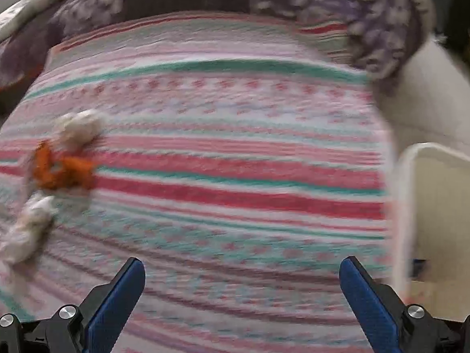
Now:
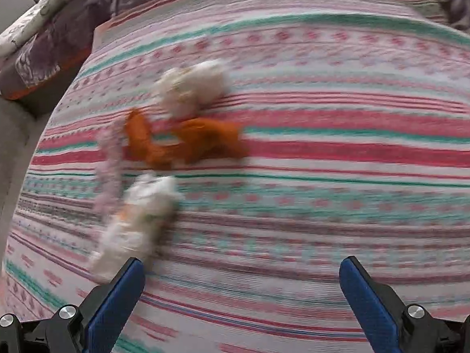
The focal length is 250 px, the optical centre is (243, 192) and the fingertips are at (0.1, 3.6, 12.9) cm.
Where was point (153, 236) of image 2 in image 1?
[36, 237]
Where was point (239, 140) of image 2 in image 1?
[92, 175]
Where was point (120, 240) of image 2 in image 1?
[16, 236]
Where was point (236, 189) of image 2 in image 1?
[83, 211]
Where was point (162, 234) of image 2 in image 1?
[42, 237]
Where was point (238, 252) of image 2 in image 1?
[77, 254]
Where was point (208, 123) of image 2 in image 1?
[72, 161]
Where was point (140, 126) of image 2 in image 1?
[45, 155]
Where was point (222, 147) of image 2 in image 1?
[77, 180]
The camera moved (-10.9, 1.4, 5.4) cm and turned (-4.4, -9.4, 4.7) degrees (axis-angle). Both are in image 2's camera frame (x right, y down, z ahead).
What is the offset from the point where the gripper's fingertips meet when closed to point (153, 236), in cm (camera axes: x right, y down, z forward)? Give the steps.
Same point in image 1: (36, 237)
Lens distortion: too large to triangulate
Estimated depth ≈ 16.4 cm
Right of the camera ≈ -6.3 cm
Down from the camera ≈ 3.0 cm
Offset = (right, down, depth) − fingertips = (-6.3, 3.0, 16.4) − (0.1, 3.6, 12.9) = (-6.4, -0.6, 3.5) cm
Is that point where the fingertips would close? no
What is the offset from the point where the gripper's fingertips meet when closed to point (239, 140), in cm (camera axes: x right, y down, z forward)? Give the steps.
Same point in image 1: (92, 175)
Lens distortion: too large to triangulate
Estimated depth ≈ 16.7 cm
Right of the camera = (x − centre x) × depth / focal length = (239 − 243) × 16.7 / 250 = -0.3 cm
Down from the camera = (y − centre y) × depth / focal length = (140 − 192) × 16.7 / 250 = -3.5 cm
Offset = (right, down, depth) − fingertips = (-0.3, -3.5, 16.7) − (0.1, 3.6, 12.9) = (-0.4, -7.1, 3.8) cm
Is that point where the fingertips would close? no
